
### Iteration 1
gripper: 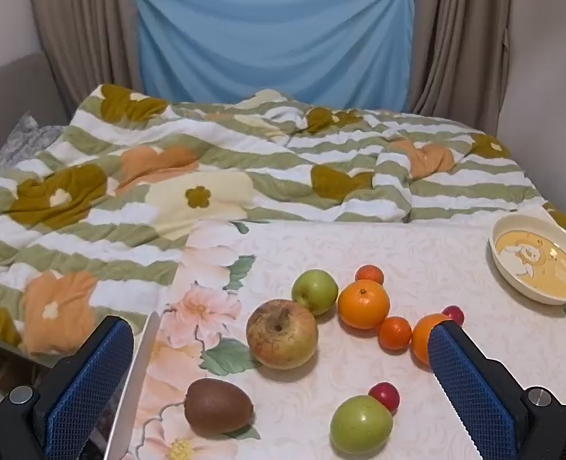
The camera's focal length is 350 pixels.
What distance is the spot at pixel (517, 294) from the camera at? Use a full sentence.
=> The depth of the spot at pixel (517, 294) is 0.416 meters.

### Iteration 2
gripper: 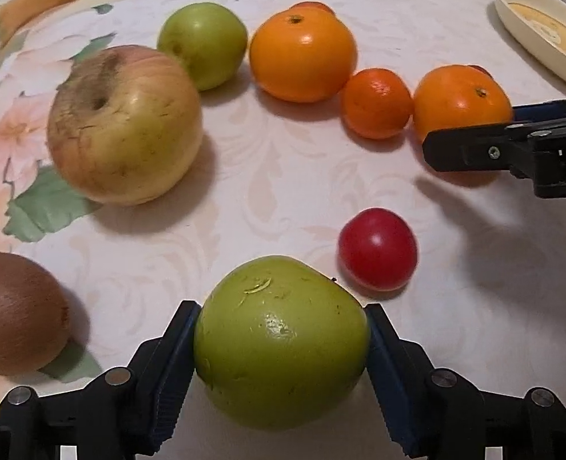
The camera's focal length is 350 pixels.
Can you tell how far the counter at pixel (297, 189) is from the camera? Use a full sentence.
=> The counter at pixel (297, 189) lies at roughly 0.166 meters from the camera.
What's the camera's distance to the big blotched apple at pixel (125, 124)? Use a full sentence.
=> The big blotched apple at pixel (125, 124) appears at a camera distance of 0.113 meters.
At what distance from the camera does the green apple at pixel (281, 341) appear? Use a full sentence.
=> From where the picture was taken, the green apple at pixel (281, 341) is about 0.087 meters away.

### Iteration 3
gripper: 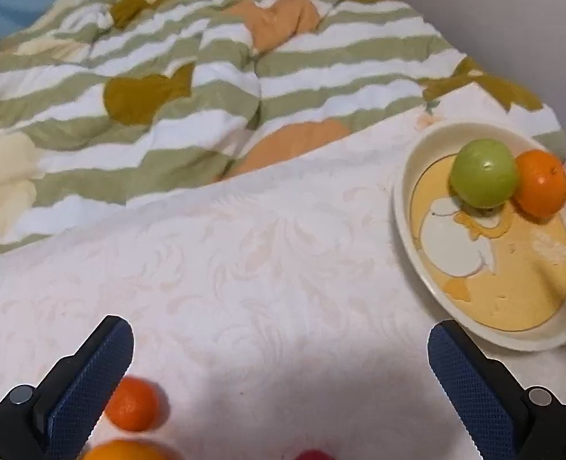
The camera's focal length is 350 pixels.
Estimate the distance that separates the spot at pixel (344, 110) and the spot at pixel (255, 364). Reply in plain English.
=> Straight-line distance, the spot at pixel (344, 110) to the spot at pixel (255, 364): 0.431 meters.
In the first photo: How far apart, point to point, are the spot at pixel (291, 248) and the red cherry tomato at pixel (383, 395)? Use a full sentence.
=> A straight line from the spot at pixel (291, 248) to the red cherry tomato at pixel (383, 395) would be 0.255 meters long.
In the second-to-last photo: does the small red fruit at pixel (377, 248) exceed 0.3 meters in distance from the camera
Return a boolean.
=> False
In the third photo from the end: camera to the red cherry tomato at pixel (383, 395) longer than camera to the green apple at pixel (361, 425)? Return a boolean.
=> True
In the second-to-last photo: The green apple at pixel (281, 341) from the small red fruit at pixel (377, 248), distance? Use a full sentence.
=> The vector from the green apple at pixel (281, 341) to the small red fruit at pixel (377, 248) has a length of 0.057 meters.
